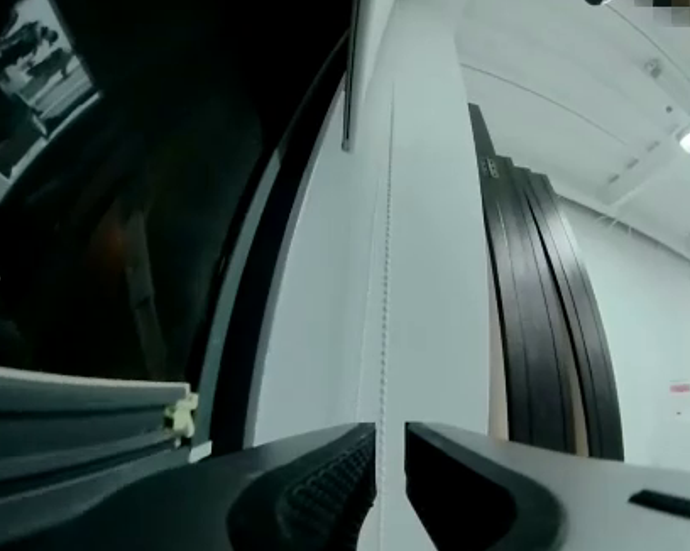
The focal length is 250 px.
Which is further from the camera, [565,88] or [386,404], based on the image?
[565,88]

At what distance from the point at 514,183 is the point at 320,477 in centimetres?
79.4

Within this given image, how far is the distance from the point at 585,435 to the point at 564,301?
0.323 metres

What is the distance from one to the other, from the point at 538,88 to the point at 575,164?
831 mm

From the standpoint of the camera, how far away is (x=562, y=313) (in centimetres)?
45.9

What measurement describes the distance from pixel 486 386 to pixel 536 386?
283 mm

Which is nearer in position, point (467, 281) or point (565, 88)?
point (467, 281)

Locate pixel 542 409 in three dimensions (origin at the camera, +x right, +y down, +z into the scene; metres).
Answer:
(0.382, 0.266, 0.369)

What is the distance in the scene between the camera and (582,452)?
33.0 centimetres

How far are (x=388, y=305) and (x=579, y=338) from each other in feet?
1.741

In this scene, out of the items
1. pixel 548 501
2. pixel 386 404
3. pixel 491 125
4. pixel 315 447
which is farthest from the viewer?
pixel 491 125

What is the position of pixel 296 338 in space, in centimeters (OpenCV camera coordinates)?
(-4.9, 6.3, 25.1)

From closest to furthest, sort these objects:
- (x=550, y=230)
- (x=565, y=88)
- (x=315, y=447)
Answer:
1. (x=315, y=447)
2. (x=550, y=230)
3. (x=565, y=88)

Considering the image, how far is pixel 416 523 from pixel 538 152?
2432 millimetres

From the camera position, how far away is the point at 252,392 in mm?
212

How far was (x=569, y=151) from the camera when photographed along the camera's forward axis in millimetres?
1488

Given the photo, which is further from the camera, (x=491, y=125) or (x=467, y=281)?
(x=491, y=125)

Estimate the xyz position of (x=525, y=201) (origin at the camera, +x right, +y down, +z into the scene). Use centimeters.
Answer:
(48.2, -21.2, 57.9)

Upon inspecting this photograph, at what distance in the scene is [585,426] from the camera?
35.4 centimetres

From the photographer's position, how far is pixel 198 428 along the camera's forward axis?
6.65 inches

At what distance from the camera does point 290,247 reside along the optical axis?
0.285m

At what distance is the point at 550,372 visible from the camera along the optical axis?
0.402m

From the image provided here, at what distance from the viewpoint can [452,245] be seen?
30.5cm
